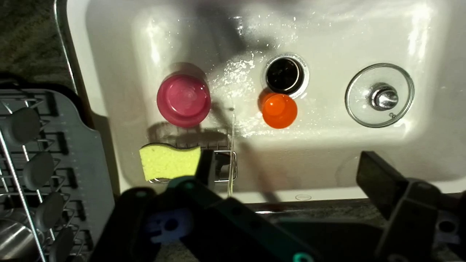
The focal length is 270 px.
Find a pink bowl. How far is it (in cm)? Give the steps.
Position in the image: (183, 95)
Endpoints: (159, 88), (208, 112)
Size in pixels = sqrt((208 - 159)^2 + (112 - 88)^2) = 55 px
Actual size ≈ 12.2 cm
Depth = focal length * actual size / size in pixels = 270 * 12.2 / 55 = 59.9 cm
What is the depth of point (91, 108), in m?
0.445
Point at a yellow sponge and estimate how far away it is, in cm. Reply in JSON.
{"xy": [170, 162], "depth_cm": 51.3}
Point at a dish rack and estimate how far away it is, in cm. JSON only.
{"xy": [60, 143], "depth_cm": 41.2}
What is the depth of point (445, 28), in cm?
55.9
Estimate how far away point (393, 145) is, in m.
0.666
